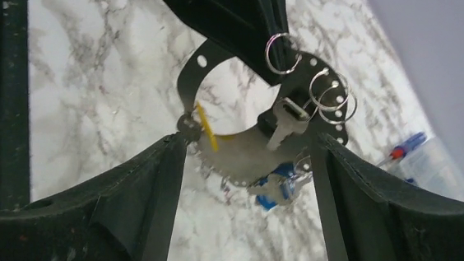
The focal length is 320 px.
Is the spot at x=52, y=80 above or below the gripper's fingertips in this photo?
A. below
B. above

B

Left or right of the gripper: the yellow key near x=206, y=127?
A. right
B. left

B

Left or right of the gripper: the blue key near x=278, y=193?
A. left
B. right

B

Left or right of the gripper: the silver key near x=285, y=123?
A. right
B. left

A

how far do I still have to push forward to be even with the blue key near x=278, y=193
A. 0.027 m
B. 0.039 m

A

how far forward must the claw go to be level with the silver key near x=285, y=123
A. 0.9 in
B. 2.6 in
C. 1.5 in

C

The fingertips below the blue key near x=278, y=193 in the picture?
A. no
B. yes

A

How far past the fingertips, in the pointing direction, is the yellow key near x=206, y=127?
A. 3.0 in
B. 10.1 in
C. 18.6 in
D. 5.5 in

A

